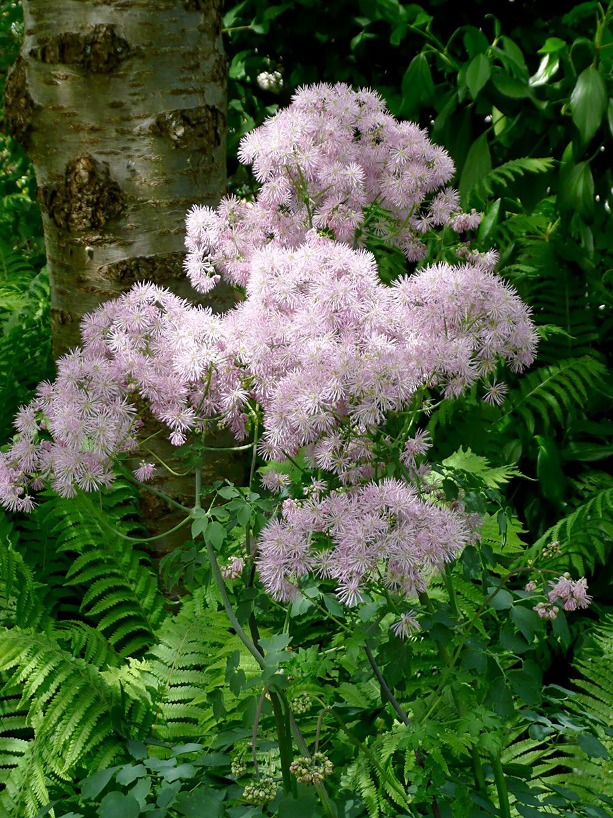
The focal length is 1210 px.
[INFO] the pink flower cluster at pixel (327, 184) max extent: 16.5 centimeters
[INFO] nearer to lens (the glossy green leaf at pixel (549, 467) / the pink flower cluster at pixel (327, 184)): The pink flower cluster
[INFO] the green leaf at pixel (475, 167) est. width: 2.6 centimeters
[INFO] the knot in bark at pixel (85, 49) len: 7.7 centimeters
